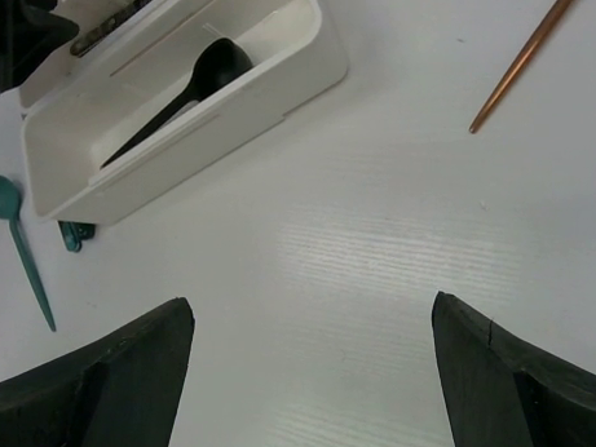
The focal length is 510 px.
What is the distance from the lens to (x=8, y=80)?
1.205 ft

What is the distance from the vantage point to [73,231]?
0.451 meters

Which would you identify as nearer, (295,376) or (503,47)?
(503,47)

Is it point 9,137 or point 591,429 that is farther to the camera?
point 9,137

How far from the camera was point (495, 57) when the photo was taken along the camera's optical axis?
0.294 meters

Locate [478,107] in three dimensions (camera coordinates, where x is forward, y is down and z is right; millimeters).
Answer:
(294, -68, 106)

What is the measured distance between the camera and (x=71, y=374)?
0.090m

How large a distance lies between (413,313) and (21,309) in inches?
14.84

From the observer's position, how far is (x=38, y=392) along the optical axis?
3.22 inches

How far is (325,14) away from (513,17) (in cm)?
11.0

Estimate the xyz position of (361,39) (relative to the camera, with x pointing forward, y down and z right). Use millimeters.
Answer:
(344, -123, 43)

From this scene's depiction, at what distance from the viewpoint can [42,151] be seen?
43.0 cm

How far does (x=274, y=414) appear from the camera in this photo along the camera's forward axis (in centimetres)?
32.7

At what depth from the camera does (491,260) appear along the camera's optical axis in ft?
0.903

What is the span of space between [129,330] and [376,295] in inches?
8.24

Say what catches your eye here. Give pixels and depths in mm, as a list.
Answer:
- teal spoon (23, 252): 491 mm

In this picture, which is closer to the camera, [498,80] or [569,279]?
[569,279]

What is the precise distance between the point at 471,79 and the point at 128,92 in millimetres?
270
